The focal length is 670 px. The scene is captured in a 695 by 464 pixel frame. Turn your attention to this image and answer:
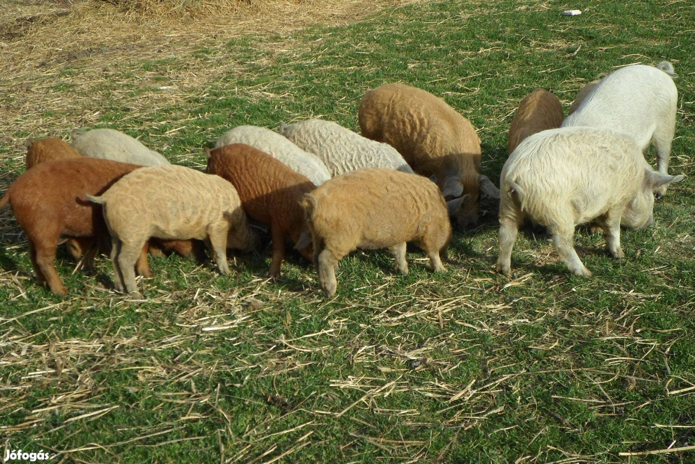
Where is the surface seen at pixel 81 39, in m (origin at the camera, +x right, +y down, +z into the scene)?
(-5.13, -3.71, 12.90)

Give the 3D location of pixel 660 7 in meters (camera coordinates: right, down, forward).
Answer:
(6.15, -4.41, 13.14)

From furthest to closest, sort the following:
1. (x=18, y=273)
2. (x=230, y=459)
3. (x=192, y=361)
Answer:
(x=18, y=273) → (x=192, y=361) → (x=230, y=459)

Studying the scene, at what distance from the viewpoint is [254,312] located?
17.6 ft

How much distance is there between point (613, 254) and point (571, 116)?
5.52ft

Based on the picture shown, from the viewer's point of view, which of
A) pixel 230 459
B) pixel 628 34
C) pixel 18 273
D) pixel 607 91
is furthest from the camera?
pixel 628 34

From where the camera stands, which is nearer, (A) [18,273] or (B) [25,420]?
(B) [25,420]

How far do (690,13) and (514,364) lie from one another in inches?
428

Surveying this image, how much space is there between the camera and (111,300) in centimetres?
546

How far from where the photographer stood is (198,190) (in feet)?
18.7

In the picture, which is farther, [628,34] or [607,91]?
[628,34]

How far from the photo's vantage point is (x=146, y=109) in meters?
9.76

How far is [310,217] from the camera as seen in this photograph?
5281mm

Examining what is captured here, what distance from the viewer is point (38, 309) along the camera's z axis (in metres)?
5.36

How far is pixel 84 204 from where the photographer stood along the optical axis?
213 inches

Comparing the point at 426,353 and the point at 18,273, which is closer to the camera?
the point at 426,353

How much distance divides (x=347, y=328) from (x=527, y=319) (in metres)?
1.42

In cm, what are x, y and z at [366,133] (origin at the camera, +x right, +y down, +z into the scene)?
(23, -118, 801)

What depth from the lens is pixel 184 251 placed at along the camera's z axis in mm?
6129

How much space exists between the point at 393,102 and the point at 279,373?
4127 mm

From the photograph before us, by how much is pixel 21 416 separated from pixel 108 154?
3136 mm

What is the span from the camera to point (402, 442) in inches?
161

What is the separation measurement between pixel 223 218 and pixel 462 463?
298cm
